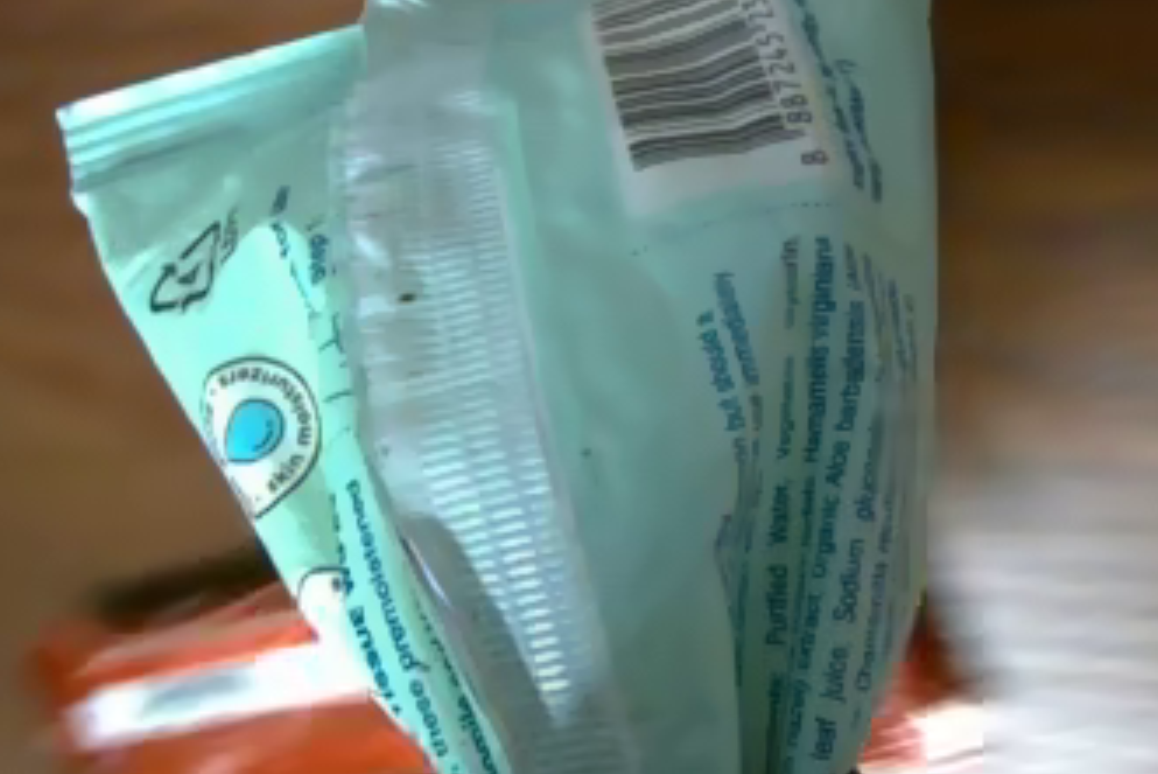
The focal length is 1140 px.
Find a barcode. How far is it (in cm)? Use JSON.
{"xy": [697, 47], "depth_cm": 7.9}
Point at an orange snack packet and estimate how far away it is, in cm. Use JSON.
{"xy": [222, 726], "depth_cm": 20.5}
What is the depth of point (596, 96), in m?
0.077
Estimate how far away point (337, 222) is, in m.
0.076
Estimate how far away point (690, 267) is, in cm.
7.3
